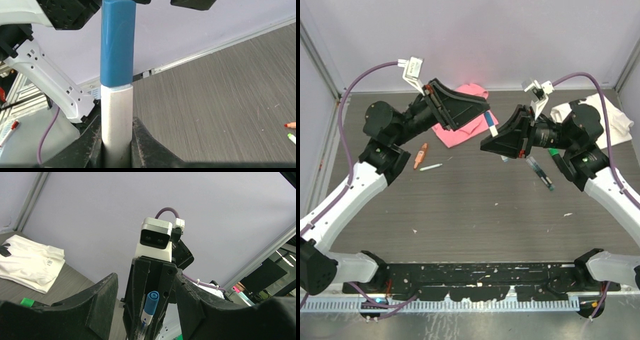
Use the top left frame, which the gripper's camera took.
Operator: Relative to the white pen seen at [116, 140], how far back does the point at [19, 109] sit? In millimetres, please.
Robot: 872 millimeters
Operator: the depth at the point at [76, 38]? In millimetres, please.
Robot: 794 millimeters
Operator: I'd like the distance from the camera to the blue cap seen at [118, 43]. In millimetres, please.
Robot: 88 millimeters
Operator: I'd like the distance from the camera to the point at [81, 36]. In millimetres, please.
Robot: 789 millimeters
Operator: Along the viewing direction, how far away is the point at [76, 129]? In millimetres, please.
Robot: 758 millimeters
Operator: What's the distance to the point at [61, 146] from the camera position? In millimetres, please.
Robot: 730 millimeters
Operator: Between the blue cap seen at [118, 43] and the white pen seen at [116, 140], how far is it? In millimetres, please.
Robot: 38 millimeters
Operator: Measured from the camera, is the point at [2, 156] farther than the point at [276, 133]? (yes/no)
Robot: yes
